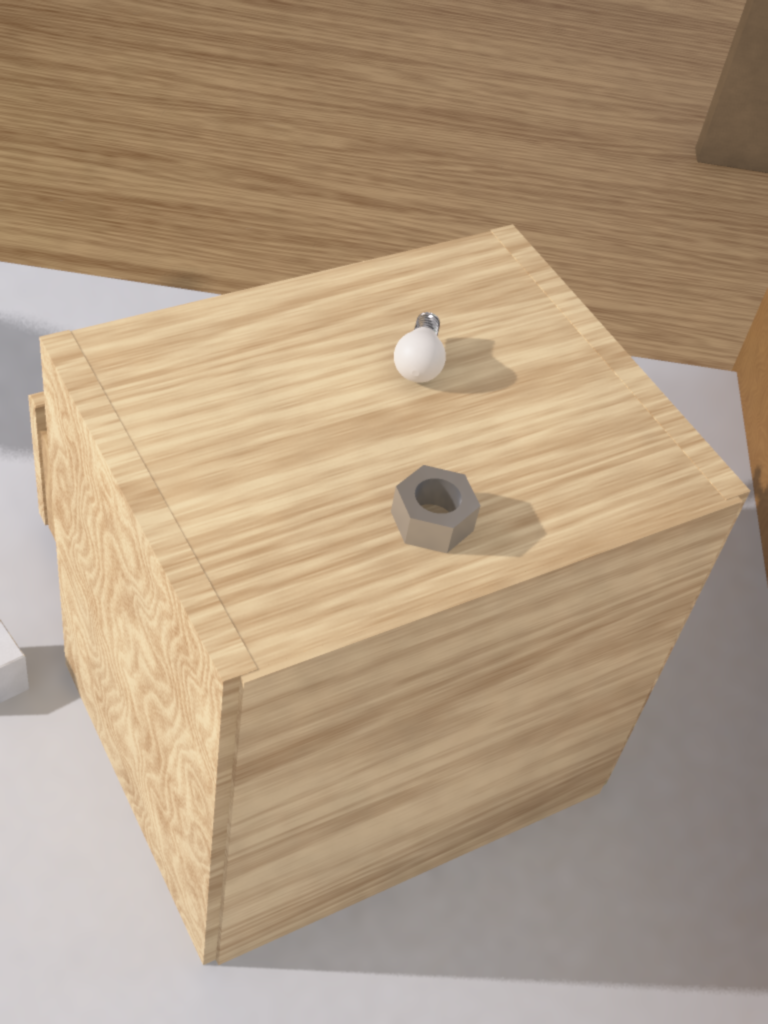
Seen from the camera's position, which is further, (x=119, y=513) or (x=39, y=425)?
(x=39, y=425)

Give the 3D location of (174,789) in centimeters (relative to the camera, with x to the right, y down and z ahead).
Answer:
(-10.1, 13.4, 65.8)

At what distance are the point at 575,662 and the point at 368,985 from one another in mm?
215

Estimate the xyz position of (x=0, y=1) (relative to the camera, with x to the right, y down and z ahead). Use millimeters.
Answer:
(-779, -1037, 2760)

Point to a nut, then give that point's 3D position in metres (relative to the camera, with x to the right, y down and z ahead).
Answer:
(442, 495), at (0.025, -0.007, 0.593)

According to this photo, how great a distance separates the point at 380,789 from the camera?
660 mm

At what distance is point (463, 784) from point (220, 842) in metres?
0.14

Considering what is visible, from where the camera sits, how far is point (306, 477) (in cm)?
59.9

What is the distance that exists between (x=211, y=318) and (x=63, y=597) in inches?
8.21

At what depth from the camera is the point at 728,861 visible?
803 mm

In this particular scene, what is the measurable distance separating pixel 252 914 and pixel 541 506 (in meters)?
0.27

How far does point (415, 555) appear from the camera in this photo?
57.8cm

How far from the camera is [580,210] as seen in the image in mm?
2540

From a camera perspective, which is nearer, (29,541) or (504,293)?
(504,293)

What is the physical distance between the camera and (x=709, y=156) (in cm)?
268.4

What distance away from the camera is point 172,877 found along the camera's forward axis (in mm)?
727

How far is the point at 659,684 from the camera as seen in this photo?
882 millimetres

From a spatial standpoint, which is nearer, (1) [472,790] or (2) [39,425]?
(1) [472,790]
